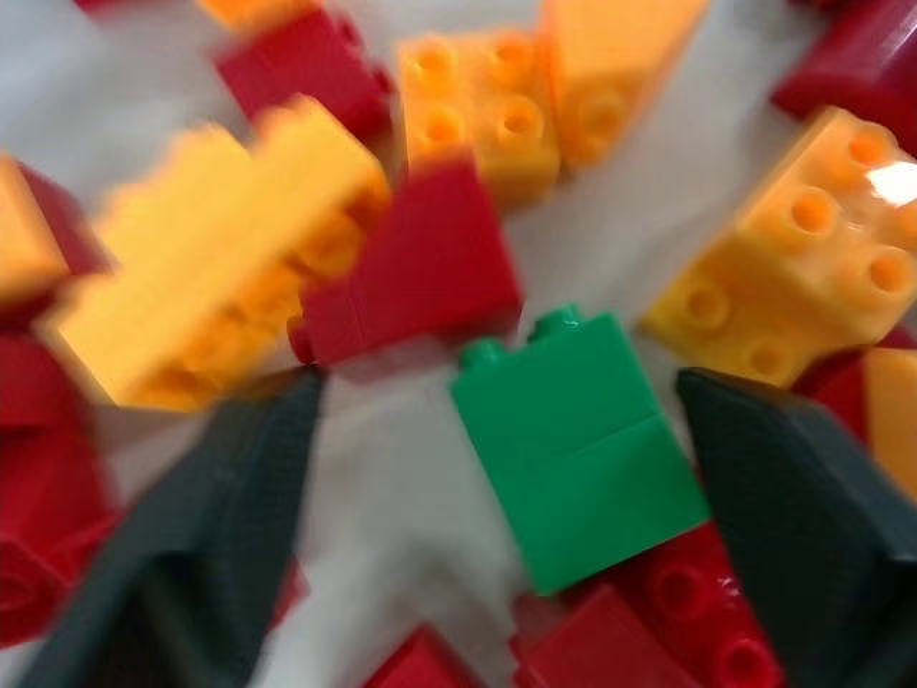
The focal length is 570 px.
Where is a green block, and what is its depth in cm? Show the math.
Position in the image: (591, 473)
Opposite edges: (529, 345), (627, 557)
Size in pixels = sqrt((627 - 529)^2 + (557 - 345)^2) = 234 px
Real size: about 3.7 cm
Distance = focal length * real size / size in pixels = 570 * 3.7 / 234 = 9.0 cm
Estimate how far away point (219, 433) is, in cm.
7.2
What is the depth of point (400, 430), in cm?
11.4
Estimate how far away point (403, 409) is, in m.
0.114
